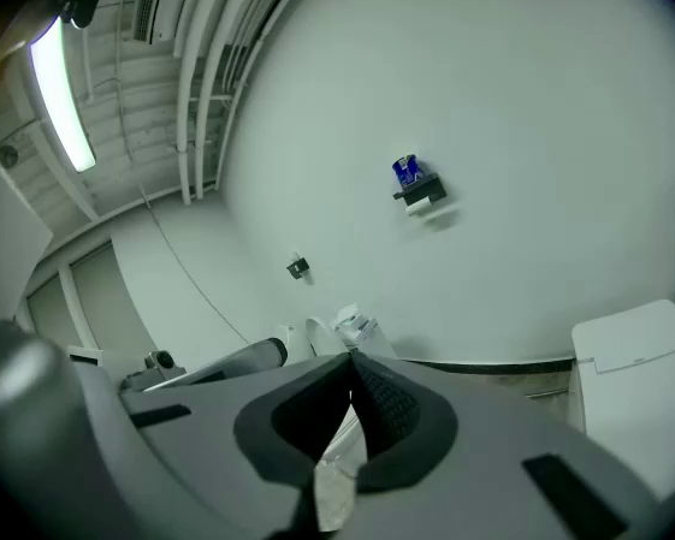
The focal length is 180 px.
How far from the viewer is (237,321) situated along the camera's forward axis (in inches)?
82.01

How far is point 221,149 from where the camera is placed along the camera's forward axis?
1493 mm

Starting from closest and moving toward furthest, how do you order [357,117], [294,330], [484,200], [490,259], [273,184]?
1. [484,200]
2. [490,259]
3. [357,117]
4. [273,184]
5. [294,330]

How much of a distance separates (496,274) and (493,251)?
0.333 ft

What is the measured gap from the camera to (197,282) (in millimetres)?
1933

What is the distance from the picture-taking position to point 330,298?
4.882 ft

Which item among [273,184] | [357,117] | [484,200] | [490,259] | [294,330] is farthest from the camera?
[294,330]

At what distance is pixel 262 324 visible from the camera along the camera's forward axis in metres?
2.230

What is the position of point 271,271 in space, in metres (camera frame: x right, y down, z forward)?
(-0.778, 0.017, 2.094)

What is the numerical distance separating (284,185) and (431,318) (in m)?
1.288

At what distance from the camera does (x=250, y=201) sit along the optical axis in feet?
5.540

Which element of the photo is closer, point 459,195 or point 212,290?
point 459,195

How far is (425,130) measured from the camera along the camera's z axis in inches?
20.48

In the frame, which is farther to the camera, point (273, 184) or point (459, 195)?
point (273, 184)

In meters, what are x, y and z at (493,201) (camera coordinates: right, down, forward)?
(0.543, -0.238, 0.479)

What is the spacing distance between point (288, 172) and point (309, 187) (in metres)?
0.233

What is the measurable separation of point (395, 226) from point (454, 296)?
17.12 inches

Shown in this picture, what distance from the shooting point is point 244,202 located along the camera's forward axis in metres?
1.799

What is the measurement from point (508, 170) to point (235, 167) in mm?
2190

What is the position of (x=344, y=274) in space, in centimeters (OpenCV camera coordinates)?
(4.8, 3.3, 121.9)

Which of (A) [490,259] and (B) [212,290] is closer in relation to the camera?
(A) [490,259]

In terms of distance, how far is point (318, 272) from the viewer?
142.9cm

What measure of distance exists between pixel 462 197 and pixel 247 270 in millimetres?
2401
